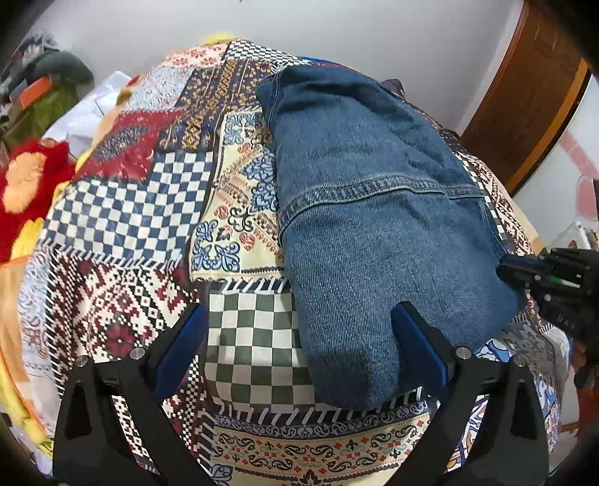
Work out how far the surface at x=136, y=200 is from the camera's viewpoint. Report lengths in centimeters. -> 23.2cm
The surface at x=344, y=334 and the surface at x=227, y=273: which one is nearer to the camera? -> The surface at x=344, y=334
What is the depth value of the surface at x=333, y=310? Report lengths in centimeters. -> 11.2cm
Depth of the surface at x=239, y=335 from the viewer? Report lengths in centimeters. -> 16.5cm
